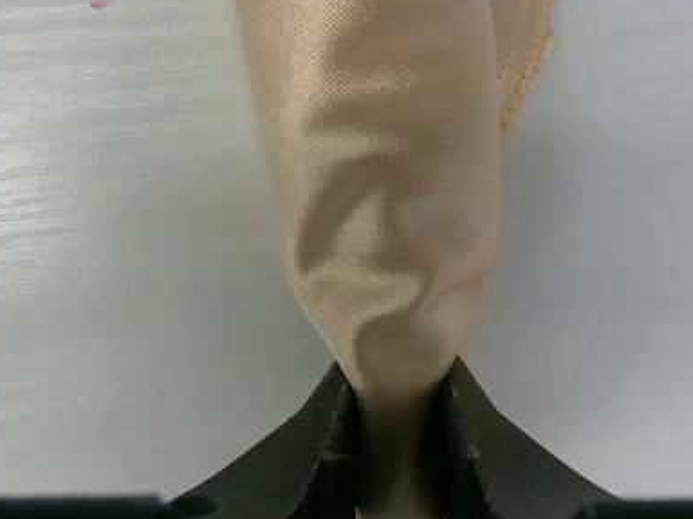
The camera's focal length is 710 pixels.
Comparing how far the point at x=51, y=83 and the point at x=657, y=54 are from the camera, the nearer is the point at x=51, y=83.
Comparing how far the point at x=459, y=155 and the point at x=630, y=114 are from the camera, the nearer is the point at x=459, y=155.
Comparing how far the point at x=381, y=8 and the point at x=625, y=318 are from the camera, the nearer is the point at x=381, y=8.
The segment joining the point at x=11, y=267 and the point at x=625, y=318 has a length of 0.136 meters.
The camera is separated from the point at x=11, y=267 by 0.133 meters.
